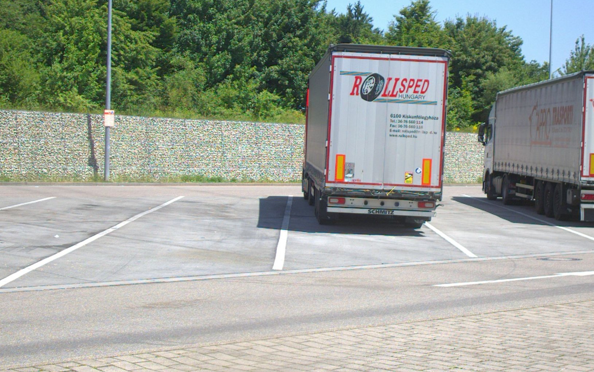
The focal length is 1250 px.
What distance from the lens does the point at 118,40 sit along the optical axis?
52.0 metres

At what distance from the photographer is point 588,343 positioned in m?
10.2

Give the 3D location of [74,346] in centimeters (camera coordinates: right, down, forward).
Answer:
(-184, 131, 1030)

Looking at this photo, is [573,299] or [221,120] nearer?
[573,299]

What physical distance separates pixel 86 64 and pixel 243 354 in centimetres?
4315

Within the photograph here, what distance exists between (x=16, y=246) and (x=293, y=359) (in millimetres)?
12681

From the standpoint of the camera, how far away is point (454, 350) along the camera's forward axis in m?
9.77

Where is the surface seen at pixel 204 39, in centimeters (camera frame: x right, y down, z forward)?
(-415, -654, 5641)

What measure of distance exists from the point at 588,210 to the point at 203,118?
955 inches

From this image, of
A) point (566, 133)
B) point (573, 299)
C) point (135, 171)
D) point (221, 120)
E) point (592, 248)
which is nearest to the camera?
point (573, 299)

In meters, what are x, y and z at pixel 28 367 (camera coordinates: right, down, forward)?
(-1.99, 1.33, 9.24)

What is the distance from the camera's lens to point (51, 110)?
47.0m

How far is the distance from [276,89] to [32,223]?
32.6 metres

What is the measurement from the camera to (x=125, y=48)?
53.0 m

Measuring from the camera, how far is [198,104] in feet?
184

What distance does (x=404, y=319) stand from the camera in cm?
1251

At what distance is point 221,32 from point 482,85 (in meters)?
19.1

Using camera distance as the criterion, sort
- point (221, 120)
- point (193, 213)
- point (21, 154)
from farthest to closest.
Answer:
point (221, 120) > point (21, 154) > point (193, 213)

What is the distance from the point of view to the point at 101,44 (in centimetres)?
5123

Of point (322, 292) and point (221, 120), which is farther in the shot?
point (221, 120)

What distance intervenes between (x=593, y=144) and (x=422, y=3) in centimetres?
3916

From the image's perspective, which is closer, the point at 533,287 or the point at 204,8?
the point at 533,287

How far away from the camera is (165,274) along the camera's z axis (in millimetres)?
17843
